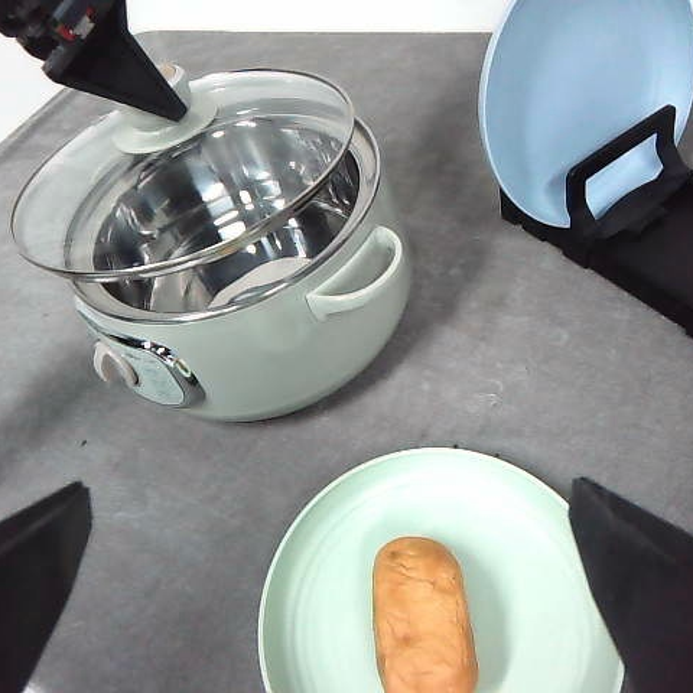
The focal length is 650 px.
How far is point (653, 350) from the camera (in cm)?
45.4
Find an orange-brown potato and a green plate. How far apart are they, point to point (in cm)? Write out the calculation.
Orange-brown potato: at (425, 643), depth ≈ 32.9 cm
Green plate: at (543, 641), depth ≈ 35.6 cm
Gap across the image ≈ 6.9 cm
Depth gap = 35.6 − 32.9 = 2.7 cm
Total distance = √(gap across the image² + depth gap²) = √(6.9² + 2.7²) = 7.4 cm
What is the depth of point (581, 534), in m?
0.114
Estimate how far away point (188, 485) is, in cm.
48.1
